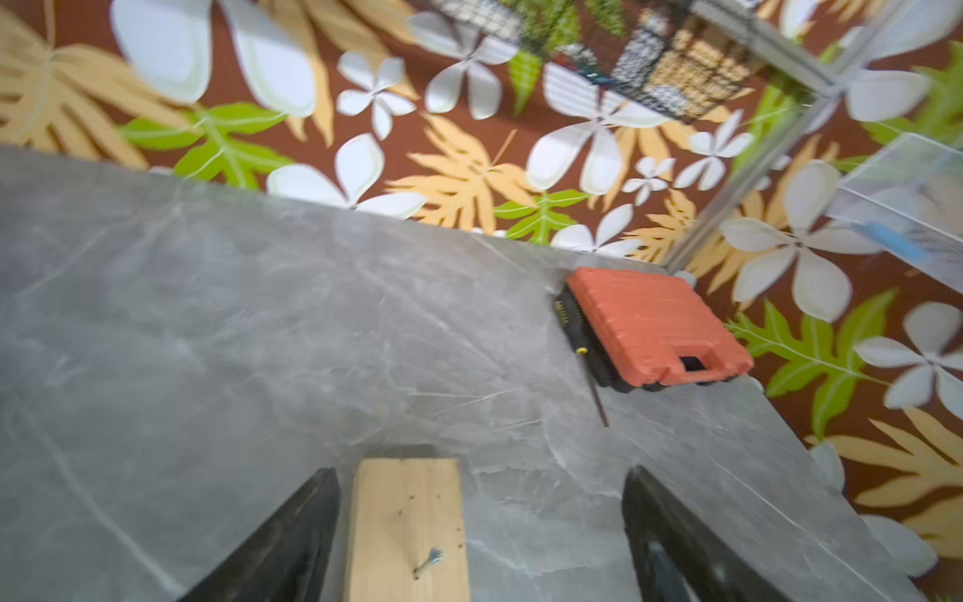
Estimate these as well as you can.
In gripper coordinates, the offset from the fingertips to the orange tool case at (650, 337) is 9.4 inches to the right, 6.8 inches down and 13.2 inches forward.
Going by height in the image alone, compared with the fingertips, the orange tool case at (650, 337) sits higher.
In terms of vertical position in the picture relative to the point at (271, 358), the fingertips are further down.
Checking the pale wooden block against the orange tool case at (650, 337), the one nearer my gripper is the pale wooden block.
